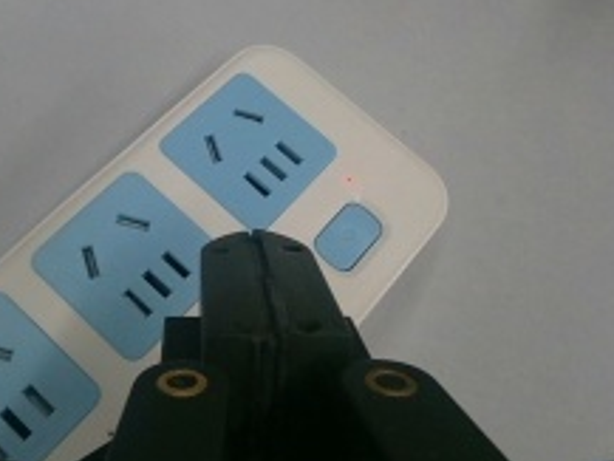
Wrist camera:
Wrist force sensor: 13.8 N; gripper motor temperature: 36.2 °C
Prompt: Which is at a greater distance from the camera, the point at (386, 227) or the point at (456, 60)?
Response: the point at (456, 60)

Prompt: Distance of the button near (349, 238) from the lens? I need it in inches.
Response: 6.1 inches

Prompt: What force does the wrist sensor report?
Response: 13.8 N

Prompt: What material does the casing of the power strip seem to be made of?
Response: Hard plastic

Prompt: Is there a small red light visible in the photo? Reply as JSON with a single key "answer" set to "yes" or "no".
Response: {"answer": "yes"}

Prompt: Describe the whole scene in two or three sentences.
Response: A white power strip with light blue socket panels lies diagonally on a plain grey surface. Near its rounded end are a blue switch and a tiny red light. A black gripper with its fingers closed reaches in from the bottom of the view.

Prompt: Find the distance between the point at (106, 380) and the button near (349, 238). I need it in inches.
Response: 2.7 inches

